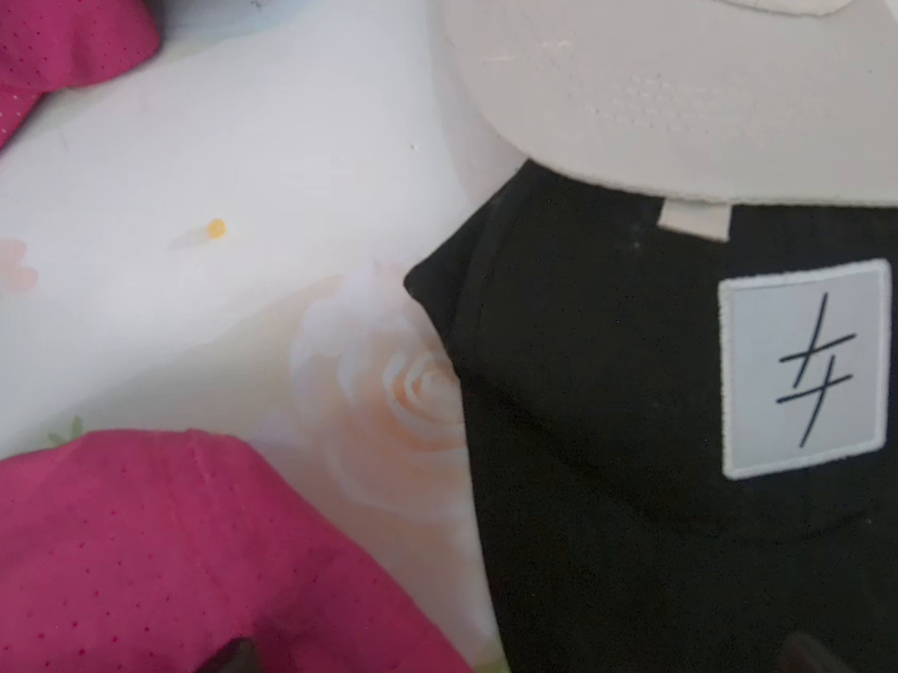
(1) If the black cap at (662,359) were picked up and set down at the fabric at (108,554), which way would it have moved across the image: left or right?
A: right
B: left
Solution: B
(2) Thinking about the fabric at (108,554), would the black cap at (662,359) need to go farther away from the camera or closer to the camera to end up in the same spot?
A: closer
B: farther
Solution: A
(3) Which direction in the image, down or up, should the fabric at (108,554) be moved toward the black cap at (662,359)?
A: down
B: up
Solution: B
